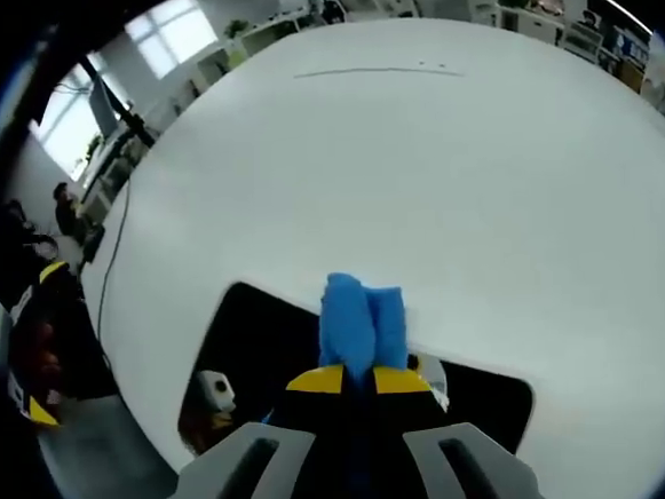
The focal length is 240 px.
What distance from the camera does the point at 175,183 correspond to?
1.028 feet

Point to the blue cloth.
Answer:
(357,321)

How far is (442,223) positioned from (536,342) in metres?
0.105

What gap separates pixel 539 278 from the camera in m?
0.116

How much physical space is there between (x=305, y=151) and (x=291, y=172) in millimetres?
31

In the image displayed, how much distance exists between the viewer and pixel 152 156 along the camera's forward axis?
46.4 cm

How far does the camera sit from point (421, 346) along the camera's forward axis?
124 millimetres

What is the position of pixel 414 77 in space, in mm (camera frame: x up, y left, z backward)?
(251, -114, -269)

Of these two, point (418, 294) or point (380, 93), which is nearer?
point (418, 294)

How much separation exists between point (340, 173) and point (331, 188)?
0.059 feet

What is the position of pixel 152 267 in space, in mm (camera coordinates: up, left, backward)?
(-19, 223, -238)

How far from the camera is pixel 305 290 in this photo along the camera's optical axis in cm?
16.3

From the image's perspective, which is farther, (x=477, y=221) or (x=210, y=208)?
(x=210, y=208)

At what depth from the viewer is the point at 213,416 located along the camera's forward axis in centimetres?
13.2

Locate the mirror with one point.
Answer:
(251, 338)

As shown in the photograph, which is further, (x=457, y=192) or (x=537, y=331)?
(x=457, y=192)

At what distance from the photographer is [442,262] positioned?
14.4cm

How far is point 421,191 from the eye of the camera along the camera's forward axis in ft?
0.568

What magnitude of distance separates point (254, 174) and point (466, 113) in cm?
24.3
